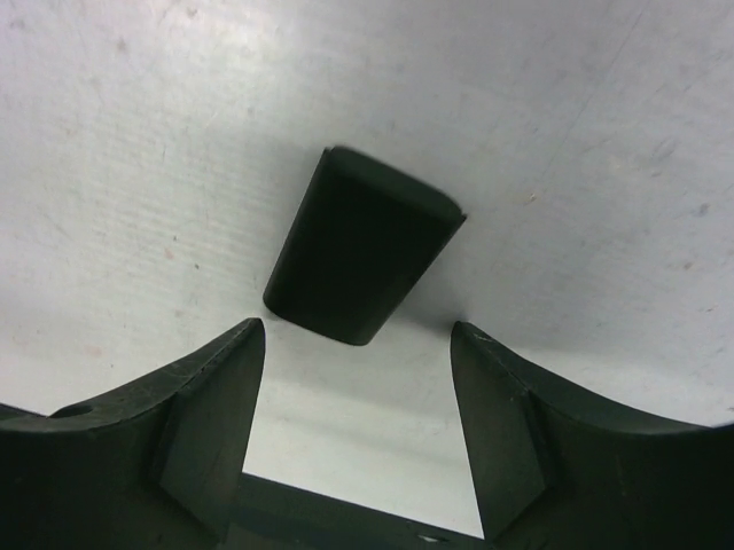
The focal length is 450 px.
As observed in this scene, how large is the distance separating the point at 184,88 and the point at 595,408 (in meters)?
0.113

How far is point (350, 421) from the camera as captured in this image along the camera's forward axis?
0.189 metres

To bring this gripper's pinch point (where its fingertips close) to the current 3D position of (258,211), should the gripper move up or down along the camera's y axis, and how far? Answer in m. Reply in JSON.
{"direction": "up", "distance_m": 0.037}

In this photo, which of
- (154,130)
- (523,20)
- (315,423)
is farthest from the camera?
(315,423)

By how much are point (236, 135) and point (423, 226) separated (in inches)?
2.11

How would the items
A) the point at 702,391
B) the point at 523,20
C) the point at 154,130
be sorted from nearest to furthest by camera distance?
the point at 523,20
the point at 154,130
the point at 702,391

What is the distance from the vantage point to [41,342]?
0.184m

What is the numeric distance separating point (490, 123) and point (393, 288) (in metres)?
0.052

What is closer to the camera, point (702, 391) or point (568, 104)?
point (568, 104)

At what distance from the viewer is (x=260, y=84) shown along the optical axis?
0.107 meters

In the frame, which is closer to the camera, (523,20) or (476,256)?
(523,20)

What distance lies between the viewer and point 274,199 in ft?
0.415

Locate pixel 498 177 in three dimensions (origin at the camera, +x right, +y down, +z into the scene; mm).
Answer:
(34, -24, 114)

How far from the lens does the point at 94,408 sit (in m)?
0.075

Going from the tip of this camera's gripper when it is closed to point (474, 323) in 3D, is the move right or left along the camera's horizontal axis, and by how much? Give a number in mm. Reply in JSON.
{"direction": "right", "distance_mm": 38}

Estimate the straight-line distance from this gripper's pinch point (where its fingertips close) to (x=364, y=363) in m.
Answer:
0.022

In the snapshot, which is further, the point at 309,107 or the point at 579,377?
the point at 579,377

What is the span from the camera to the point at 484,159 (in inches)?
4.39

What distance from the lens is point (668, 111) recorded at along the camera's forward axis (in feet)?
0.325

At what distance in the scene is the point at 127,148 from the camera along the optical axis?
4.81 inches

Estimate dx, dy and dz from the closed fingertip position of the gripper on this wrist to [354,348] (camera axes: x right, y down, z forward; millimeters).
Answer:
(-1, 8, 12)

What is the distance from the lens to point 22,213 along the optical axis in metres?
0.141

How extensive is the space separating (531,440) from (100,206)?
0.436 ft

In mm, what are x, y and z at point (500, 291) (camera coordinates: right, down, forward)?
(41, 5, 136)

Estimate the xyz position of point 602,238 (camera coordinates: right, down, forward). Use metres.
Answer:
(0.064, -0.009, 0.121)

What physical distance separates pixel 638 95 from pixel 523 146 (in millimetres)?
25

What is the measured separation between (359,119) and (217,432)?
0.081 meters
